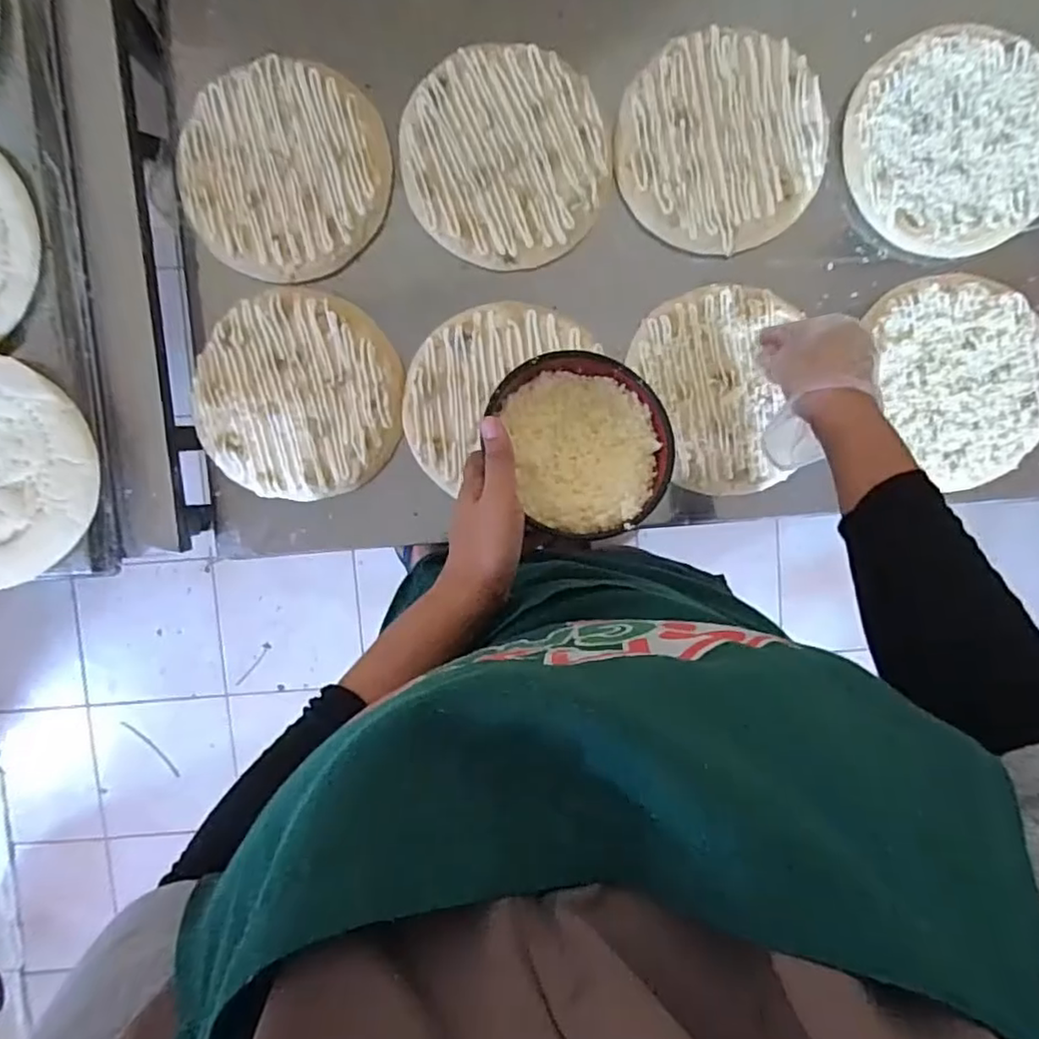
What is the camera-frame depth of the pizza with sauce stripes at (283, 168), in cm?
60.8
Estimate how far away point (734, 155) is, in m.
0.605
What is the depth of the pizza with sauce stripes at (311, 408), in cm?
62.4
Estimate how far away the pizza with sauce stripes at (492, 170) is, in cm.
60.7
